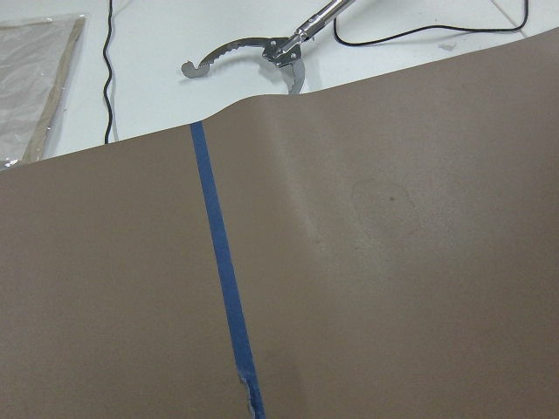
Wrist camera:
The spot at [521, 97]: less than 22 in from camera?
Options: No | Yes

Yes

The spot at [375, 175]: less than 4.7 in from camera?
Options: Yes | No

No

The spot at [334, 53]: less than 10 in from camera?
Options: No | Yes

No

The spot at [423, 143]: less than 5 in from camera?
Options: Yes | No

No

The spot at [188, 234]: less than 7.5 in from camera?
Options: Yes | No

No

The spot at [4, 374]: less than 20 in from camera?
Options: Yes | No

Yes

